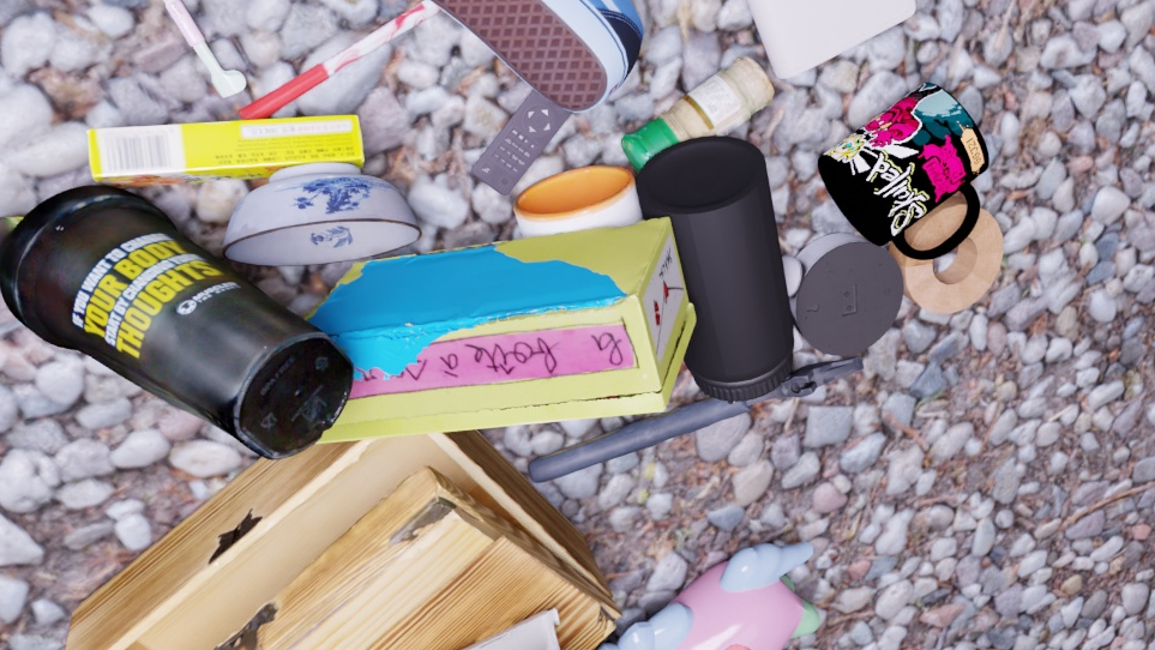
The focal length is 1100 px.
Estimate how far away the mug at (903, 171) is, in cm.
82.8
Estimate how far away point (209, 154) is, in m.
0.644
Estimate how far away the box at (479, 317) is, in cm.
66.6
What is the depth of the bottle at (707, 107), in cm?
77.0
